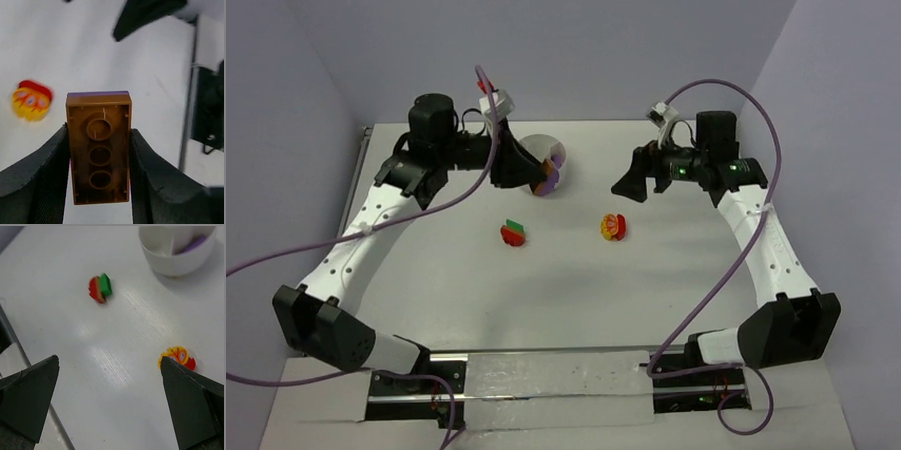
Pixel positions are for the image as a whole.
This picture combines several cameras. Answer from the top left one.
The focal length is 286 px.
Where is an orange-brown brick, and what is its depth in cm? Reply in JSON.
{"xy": [100, 170], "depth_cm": 15.2}
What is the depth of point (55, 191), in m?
0.107
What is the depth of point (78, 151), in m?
0.149
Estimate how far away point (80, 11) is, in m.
0.659
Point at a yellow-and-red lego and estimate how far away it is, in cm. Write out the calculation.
Position in the image: (32, 101)
Edges: (12, 93), (49, 108)
Apparent size = sqrt((49 - 12)^2 + (108 - 93)^2) = 40 px
Physical size: about 6.5 cm
Distance = focal length * physical size / apparent size = 286 * 6.5 / 40 = 46.5 cm
